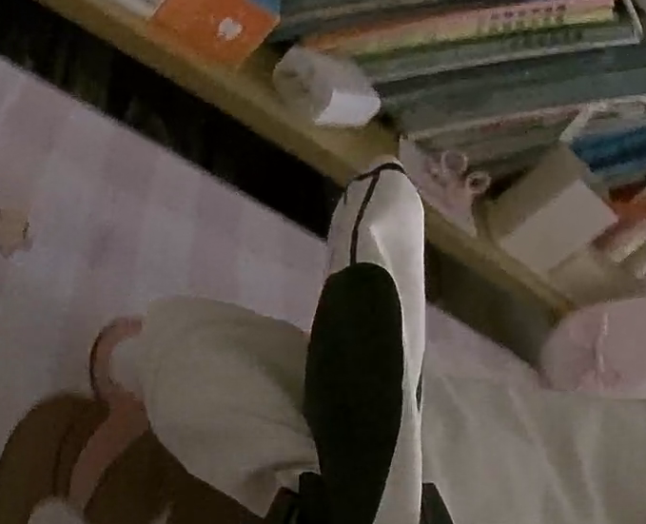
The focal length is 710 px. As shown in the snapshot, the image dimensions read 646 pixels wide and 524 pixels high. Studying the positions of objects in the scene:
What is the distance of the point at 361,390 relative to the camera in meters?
0.12

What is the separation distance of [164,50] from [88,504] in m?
0.23

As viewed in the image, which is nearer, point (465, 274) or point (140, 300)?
point (140, 300)

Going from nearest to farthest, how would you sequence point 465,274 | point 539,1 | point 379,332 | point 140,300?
point 379,332 → point 140,300 → point 539,1 → point 465,274

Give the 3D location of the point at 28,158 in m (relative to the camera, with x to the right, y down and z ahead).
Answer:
(-0.128, -0.047, 0.288)

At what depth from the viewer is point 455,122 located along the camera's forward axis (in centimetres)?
44.9

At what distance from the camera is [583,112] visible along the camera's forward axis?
44.7 centimetres

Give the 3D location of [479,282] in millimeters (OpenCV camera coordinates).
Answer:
(109, 14, 485)

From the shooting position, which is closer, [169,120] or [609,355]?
[169,120]

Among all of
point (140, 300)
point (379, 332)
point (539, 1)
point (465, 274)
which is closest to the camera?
point (379, 332)

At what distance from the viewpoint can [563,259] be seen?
46.7 cm

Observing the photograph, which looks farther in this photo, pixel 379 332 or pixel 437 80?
pixel 437 80

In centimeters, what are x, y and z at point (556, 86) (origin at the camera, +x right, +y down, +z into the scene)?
(14.9, -11.7, 43.5)

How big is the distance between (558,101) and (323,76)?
16.7 centimetres

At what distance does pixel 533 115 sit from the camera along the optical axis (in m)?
0.45

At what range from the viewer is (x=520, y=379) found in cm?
45.6

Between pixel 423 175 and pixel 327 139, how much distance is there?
81mm

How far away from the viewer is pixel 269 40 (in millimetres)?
404

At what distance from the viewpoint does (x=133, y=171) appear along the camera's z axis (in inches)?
12.92

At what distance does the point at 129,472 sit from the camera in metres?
0.23

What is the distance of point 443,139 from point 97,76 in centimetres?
22.1

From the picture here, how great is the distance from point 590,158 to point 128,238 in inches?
12.90

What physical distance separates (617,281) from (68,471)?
397mm
